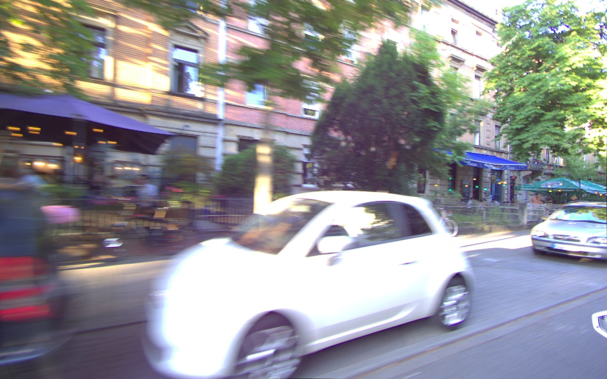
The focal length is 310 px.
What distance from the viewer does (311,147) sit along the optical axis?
11.4 metres

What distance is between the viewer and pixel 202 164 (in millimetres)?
7198

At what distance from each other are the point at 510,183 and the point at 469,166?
277 inches

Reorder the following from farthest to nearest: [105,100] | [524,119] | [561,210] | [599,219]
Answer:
[524,119]
[105,100]
[561,210]
[599,219]

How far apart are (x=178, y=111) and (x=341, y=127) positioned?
23.4ft

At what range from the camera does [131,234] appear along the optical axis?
647cm

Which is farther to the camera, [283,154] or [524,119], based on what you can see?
[524,119]

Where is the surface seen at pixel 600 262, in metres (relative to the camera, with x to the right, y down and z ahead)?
(6.92, 1.60, 7.30)

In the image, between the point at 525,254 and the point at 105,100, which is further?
the point at 105,100

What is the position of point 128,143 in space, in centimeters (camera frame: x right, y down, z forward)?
(-626, -163, 1100)

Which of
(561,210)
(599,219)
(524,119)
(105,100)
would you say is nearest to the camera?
(599,219)

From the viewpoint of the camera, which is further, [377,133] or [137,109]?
[137,109]

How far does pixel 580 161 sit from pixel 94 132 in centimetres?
3938

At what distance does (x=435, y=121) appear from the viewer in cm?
928

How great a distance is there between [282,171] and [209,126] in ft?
24.1

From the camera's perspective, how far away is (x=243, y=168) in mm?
8361

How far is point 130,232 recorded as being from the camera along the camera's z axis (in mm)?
6470

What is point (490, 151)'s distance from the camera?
1024 inches

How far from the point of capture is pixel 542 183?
2174cm

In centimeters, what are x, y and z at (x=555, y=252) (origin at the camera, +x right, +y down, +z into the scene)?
(616, 144, 766)

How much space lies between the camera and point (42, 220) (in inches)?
90.4

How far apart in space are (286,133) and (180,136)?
522cm

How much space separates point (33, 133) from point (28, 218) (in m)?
10.0
